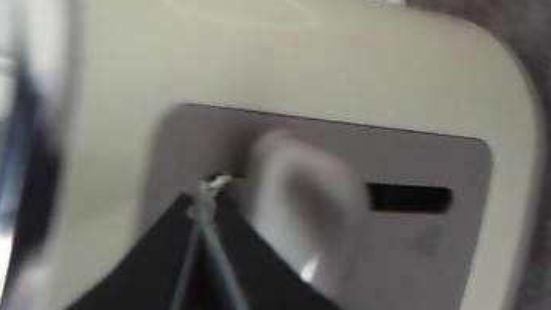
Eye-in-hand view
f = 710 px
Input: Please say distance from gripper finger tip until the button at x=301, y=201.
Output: ~18 millimeters
